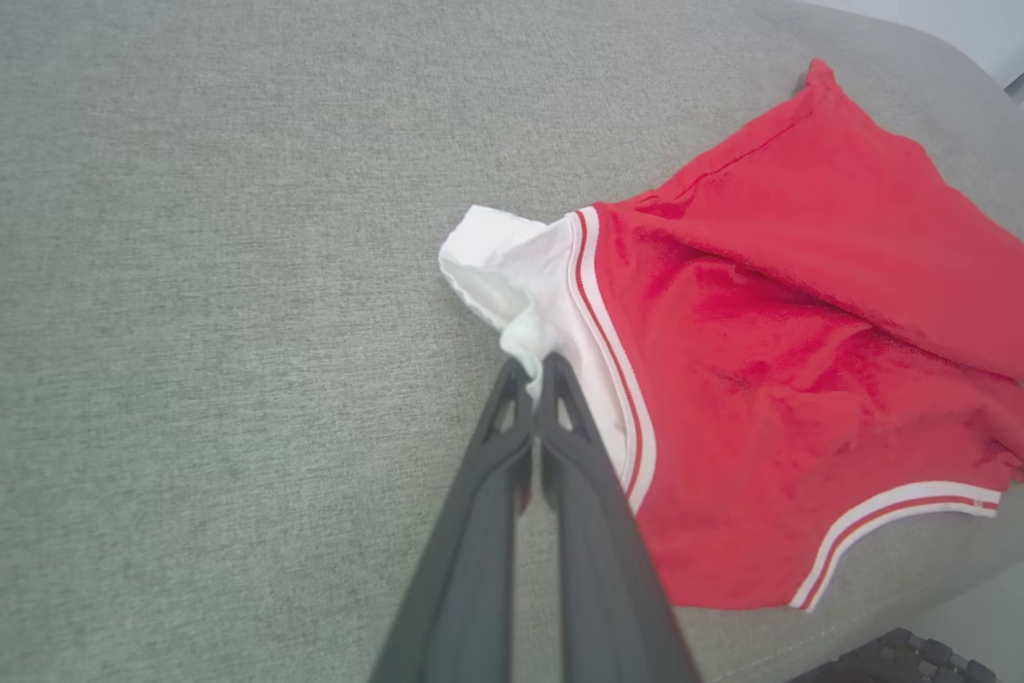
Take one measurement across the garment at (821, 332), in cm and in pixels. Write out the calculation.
Real size ≈ 22.4 cm
Opposite edges: (720, 144), (918, 513)
Size in the image = √((918 − 720)² + (513 − 144)²) = 419 px
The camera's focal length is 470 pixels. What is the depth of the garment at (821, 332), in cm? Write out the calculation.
Distance from the camera = focal length × real size / size in the image = 470 × 22.4 / 419 = 25.1 cm
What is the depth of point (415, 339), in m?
0.192
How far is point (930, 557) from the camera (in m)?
0.226
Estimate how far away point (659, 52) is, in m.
0.324
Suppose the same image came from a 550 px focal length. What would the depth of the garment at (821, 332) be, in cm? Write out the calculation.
Distance from the camera = focal length × real size / size in the image = 550 × 22.4 / 419 = 29.4 cm
